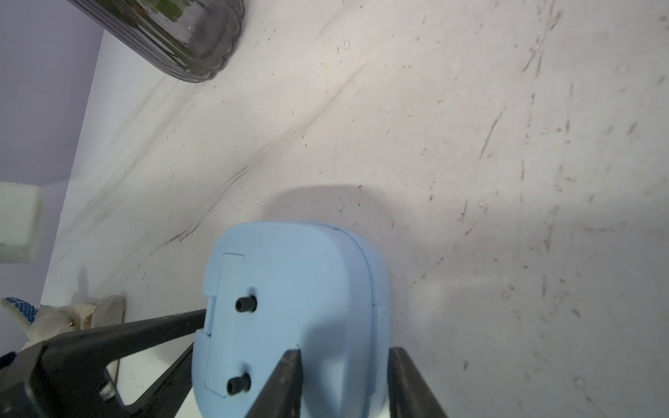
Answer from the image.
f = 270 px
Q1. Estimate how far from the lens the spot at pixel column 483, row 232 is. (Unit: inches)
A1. 4.2 in.

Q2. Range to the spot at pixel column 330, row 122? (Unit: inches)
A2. 6.3 in.

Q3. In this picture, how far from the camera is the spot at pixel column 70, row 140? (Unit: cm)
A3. 47.6 cm.

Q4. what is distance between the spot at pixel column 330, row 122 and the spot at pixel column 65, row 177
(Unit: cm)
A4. 55.4 cm.

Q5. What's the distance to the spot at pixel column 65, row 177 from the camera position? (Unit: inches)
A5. 18.6 in.

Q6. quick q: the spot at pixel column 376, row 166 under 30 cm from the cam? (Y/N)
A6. Y.

